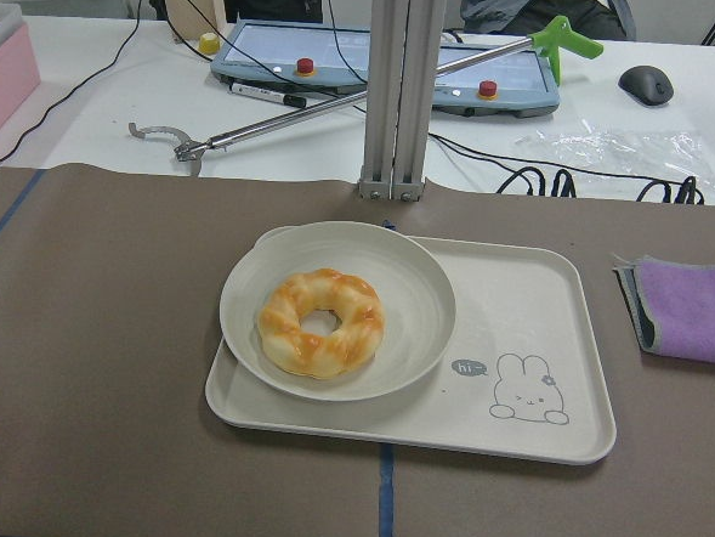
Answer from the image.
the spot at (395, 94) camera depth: 20.9 in.
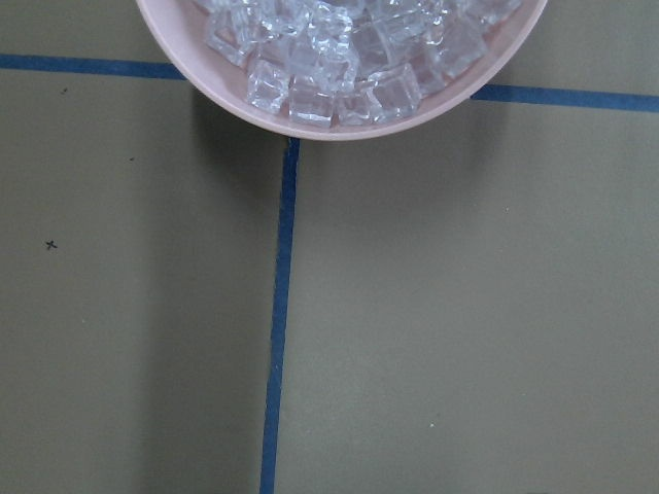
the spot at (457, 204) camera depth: 12.8 in.
